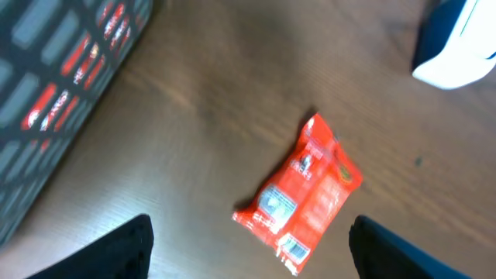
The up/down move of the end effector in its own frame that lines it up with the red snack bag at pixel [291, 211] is 133 mm down.
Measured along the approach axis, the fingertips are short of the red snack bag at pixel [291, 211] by 157 mm.
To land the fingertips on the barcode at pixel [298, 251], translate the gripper 59 mm to the right, 180 mm down and 140 mm forward.
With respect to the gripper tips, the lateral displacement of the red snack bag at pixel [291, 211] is 49 mm to the right.
